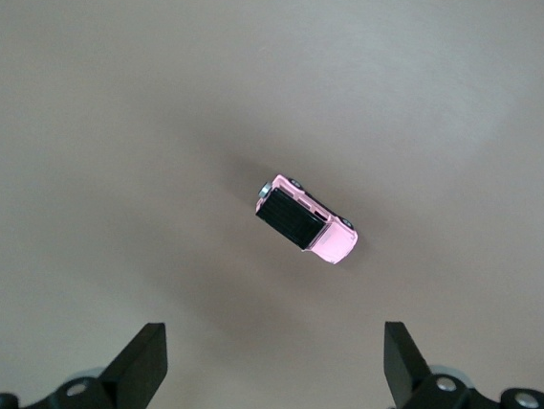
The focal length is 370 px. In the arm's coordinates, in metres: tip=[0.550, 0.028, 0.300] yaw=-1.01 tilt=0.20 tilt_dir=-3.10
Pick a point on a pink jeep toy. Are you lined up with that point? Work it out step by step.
Pink jeep toy: at (284, 206)
Going straight down, the gripper lands at: (315, 176)
Offset right in the image ≈ -0.031 m
Offset up in the image ≈ -0.023 m
Image right, in the arm's axes = (cos(yaw), sin(yaw)) = (cos(-1.01), sin(-1.01)) = (0.532, -0.847)
Image up, in the arm's axes = (-sin(yaw), cos(yaw)) = (0.847, 0.532)
Move = offset right × image right + offset up × image up = -0.031 × (0.532, -0.847) + (-0.023) × (0.847, 0.532) = (-0.036, 0.014) m
Goal = tip + move = (0.550, 0.028) + (-0.036, 0.014) = (0.514, 0.042) m
Distance to move = √((-0.036)² + 0.014²) = 0.039 m
Lined up (within 0.02 m)? 0.039 ≥ 0.02, so no
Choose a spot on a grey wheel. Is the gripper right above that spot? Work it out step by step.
Grey wheel: at (268, 185)
Going straight down, the gripper lands at: (315, 176)
Offset right in the image ≈ -0.054 m
Offset up in the image ≈ -0.006 m
Image right, in the arm's axes = (cos(yaw), sin(yaw)) = (cos(-1.01), sin(-1.01)) = (0.532, -0.847)
Image up, in the arm's axes = (-sin(yaw), cos(yaw)) = (0.847, 0.532)
Move = offset right × image right + offset up × image up = -0.054 × (0.532, -0.847) + (-0.006) × (0.847, 0.532) = (-0.034, 0.043) m
Goal = tip + move = (0.550, 0.028) + (-0.034, 0.043) = (0.516, 0.071) m
Distance to move = √((-0.034)² + 0.043²) = 0.055 m
Lined up (within 0.02 m)? 0.055 ≥ 0.02, so no
